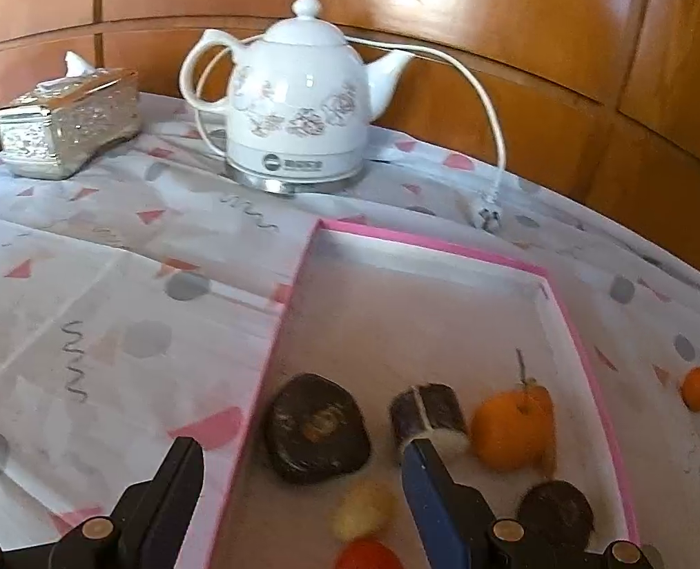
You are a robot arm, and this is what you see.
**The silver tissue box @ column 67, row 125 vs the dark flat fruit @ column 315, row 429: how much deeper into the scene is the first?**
Close to 200 millimetres.

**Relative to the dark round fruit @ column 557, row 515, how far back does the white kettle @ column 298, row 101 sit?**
The white kettle @ column 298, row 101 sits 202 millimetres further back.

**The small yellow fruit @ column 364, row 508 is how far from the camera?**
Maybe 145 millimetres.

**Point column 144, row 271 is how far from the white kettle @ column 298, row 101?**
roughly 201 millimetres

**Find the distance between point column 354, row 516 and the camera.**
About 143 millimetres from the camera.

